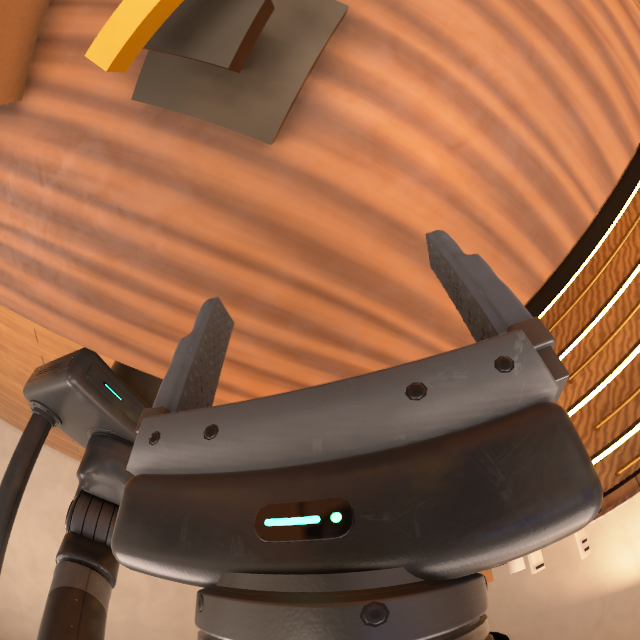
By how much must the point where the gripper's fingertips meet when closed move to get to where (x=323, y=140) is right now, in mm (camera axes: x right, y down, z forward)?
(2, -132, 74)

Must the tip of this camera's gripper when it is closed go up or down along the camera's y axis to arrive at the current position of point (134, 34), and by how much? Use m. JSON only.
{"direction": "up", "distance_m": 0.088}

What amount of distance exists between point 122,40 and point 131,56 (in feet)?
0.04

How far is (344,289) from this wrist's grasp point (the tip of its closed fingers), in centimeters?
17.4

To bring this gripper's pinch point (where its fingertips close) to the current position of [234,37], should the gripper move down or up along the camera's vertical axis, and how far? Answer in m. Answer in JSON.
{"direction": "up", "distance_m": 0.111}

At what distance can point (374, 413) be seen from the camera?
0.06 meters

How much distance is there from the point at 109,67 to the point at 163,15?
0.03m

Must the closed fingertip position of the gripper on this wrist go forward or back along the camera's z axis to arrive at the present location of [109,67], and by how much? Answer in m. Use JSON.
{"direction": "back", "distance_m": 0.084}

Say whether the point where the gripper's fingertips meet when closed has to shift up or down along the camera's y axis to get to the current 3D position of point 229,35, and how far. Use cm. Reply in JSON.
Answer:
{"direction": "up", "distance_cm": 11.2}

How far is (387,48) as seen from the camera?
174 mm

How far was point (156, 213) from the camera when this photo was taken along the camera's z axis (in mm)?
260

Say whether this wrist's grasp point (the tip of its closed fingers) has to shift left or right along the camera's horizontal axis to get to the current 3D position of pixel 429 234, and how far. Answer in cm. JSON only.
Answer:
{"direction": "right", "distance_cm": 5.1}

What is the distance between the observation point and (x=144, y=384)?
617 mm

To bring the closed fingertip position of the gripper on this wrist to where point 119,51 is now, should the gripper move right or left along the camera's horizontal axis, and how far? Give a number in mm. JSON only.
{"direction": "left", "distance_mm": 78}

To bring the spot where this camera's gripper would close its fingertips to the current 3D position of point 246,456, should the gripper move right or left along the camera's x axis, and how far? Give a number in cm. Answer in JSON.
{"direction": "left", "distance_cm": 1.7}

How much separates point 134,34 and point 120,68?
18 millimetres

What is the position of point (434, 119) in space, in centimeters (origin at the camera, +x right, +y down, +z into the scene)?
(9.9, -17.4, 21.2)

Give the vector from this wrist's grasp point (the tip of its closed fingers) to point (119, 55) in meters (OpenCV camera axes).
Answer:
(-0.079, -0.083, -0.086)

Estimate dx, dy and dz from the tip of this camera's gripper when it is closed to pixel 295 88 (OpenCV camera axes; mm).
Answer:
(-19, -150, 26)

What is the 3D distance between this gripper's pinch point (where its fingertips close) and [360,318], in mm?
203
